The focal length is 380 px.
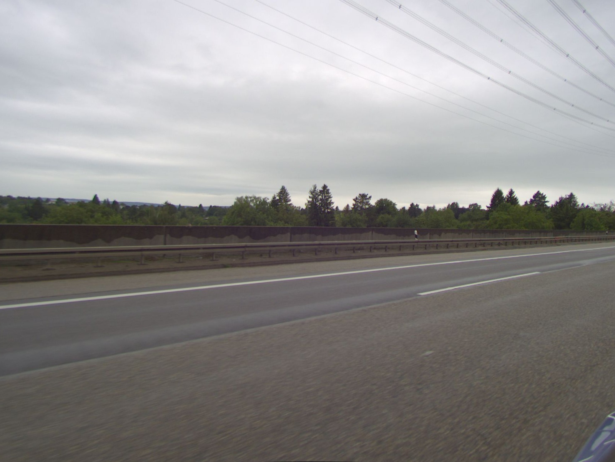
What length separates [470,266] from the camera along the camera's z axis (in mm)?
14003

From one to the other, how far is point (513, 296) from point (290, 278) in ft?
18.5

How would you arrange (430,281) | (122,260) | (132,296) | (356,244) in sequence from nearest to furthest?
(132,296)
(430,281)
(122,260)
(356,244)

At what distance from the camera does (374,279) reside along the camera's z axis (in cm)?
1052

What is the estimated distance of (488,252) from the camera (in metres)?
22.7

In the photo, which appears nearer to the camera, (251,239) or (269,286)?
(269,286)

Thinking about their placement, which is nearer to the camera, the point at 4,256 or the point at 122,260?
the point at 4,256

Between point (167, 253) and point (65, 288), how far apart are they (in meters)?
5.86

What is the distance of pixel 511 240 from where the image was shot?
33946 millimetres

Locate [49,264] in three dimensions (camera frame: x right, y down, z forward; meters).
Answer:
(-8.22, 1.02, 12.30)

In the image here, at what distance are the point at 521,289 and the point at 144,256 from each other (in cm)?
1223

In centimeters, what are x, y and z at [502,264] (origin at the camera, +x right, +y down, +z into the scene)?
(776, 127, 1507)

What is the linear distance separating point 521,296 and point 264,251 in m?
11.4

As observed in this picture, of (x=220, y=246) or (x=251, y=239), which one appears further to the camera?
(x=251, y=239)

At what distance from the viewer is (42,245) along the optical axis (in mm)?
12230

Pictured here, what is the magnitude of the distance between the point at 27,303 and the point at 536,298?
10.0 meters

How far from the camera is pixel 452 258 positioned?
18107mm

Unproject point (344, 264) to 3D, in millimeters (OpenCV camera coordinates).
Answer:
(1435, 1236, 14645)

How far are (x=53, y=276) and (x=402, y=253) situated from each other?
632 inches

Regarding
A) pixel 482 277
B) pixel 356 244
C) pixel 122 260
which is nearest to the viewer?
pixel 482 277

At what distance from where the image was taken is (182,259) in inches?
559

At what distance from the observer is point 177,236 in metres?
14.9

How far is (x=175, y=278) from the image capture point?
10.5 metres
